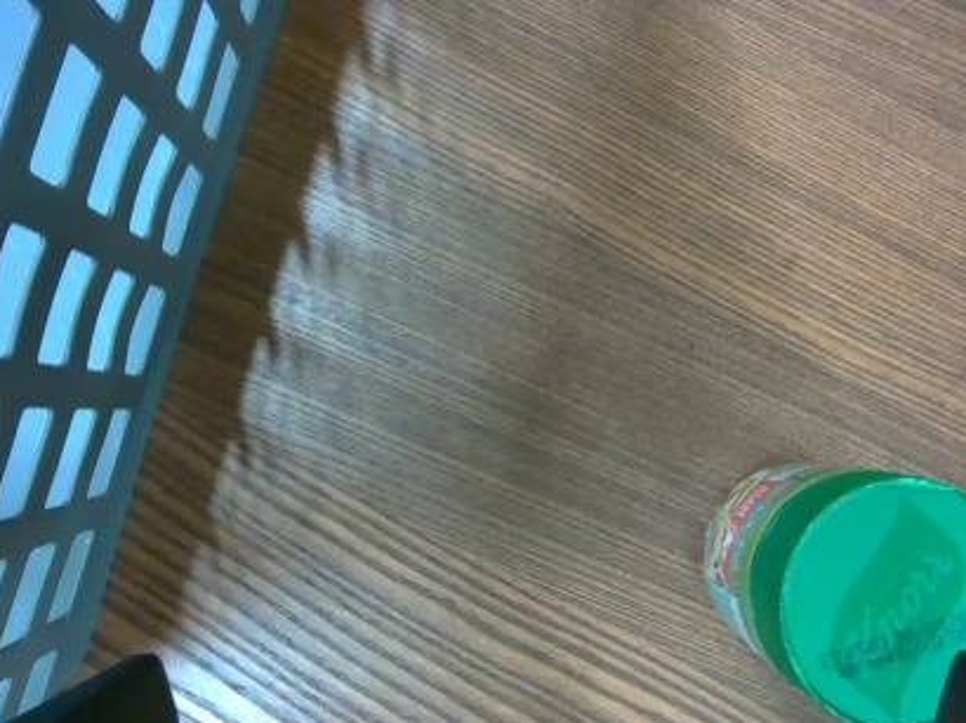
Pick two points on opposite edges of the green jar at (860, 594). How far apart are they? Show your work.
Actual size ≈ 6.2 cm
Edge pixels: (792, 679), (947, 486)
Apparent size = √((947 - 792)² + (679 - 486)²) = 248 px
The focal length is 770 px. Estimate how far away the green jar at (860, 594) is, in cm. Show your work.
Depth = focal length · actual size / apparent size = 770 · 6.2 / 248 = 19.2 cm
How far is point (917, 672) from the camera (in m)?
0.192
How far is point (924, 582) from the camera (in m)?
0.192
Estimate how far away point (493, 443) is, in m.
0.273
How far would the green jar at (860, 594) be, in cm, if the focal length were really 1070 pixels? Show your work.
Depth = focal length · actual size / apparent size = 1070 · 6.2 / 248 = 26.8 cm
